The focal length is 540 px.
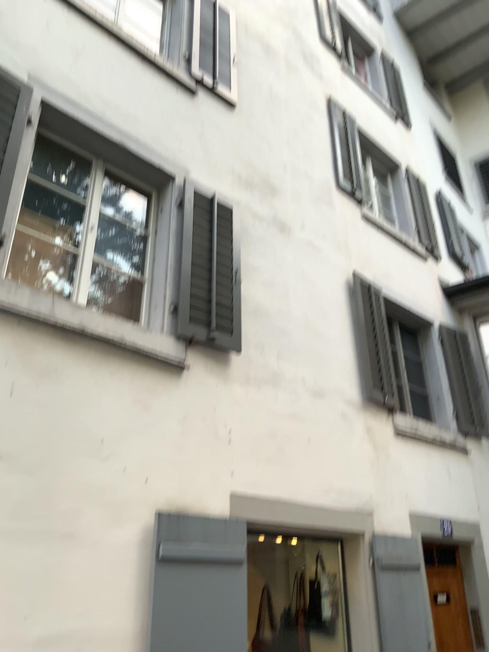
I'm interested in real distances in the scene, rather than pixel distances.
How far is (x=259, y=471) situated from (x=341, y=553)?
1235 mm

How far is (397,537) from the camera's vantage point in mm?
4535

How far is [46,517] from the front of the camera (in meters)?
2.71

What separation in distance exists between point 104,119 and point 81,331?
1695mm

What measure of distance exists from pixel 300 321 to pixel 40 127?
8.38 ft

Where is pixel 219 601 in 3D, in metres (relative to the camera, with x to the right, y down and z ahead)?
(-0.15, 1.61, 3.17)

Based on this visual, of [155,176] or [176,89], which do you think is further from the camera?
[176,89]

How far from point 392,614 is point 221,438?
200 cm

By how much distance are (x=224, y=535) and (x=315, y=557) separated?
4.77 ft

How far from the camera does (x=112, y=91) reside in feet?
13.5

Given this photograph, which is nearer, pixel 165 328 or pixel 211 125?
pixel 165 328

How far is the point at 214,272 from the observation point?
13.6 feet

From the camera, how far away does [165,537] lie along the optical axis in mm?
3053

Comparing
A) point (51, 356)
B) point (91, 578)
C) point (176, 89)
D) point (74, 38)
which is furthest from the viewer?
point (176, 89)

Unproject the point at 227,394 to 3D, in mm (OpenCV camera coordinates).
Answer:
(-134, 503, 3881)

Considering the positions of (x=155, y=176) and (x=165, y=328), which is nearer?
(x=165, y=328)

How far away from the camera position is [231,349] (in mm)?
4023

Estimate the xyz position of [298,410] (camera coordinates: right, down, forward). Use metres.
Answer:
(0.42, 0.69, 4.36)

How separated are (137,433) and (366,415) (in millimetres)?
2470

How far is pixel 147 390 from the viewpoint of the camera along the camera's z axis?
3404 mm

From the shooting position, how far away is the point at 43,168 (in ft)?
13.4

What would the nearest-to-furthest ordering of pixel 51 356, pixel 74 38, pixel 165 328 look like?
pixel 51 356, pixel 165 328, pixel 74 38

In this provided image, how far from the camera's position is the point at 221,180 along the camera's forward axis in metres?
4.69
